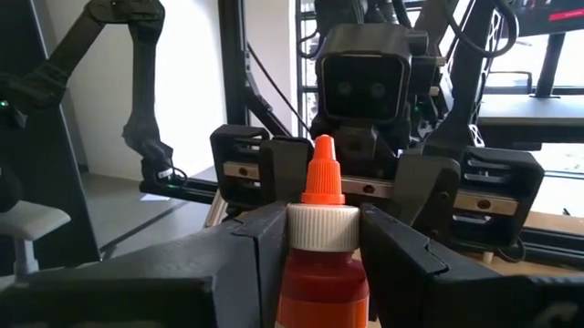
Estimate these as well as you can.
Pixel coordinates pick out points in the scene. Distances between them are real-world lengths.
**Question:** how far between pixel x=286, y=28 and pixel x=290, y=235
**Answer:** Roughly 8.0 feet.

**Question:** Ranking pixel x=290, y=235 and pixel x=526, y=130 by distance from the camera, which comes out farther?
**Answer:** Pixel x=526, y=130.

**Question:** Estimate the distance between the camera and pixel x=333, y=88.
**Answer:** Roughly 0.6 feet.

**Question:** checking depth order, pixel x=178, y=66 or pixel x=93, y=148 nearer the camera?
**Answer:** Pixel x=178, y=66.

**Question:** Pixel x=280, y=34 — depth?
**Answer:** Roughly 7.6 feet.

**Question:** Is it more than 10 feet from the camera to pixel x=286, y=28? (Y/N)
**Answer:** N.

